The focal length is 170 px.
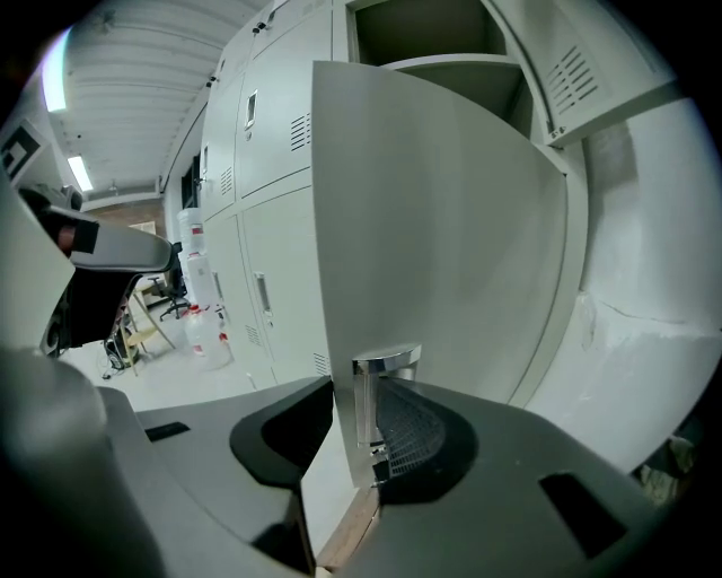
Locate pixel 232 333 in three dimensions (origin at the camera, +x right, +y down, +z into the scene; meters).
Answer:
(-0.474, 0.154, 0.566)

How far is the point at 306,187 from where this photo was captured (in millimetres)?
240

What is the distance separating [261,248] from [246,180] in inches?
6.45

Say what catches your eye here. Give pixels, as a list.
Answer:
- door (440,226)

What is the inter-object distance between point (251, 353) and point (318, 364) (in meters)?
0.346

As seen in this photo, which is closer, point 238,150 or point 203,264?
point 238,150

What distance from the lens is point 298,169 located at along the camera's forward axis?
0.237 metres

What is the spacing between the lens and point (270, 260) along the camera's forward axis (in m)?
0.329

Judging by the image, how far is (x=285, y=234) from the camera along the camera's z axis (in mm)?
288

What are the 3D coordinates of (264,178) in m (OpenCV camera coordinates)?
(-0.180, -0.224, 0.275)

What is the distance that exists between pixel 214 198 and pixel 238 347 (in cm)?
53.6

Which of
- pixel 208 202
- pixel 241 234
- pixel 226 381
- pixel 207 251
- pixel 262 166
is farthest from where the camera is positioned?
pixel 226 381

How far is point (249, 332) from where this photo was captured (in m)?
0.481

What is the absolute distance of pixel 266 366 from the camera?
504 millimetres

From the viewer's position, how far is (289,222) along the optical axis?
0.910ft

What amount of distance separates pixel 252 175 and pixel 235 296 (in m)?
0.344

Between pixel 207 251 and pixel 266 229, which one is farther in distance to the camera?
pixel 207 251

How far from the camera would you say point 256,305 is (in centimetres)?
40.8
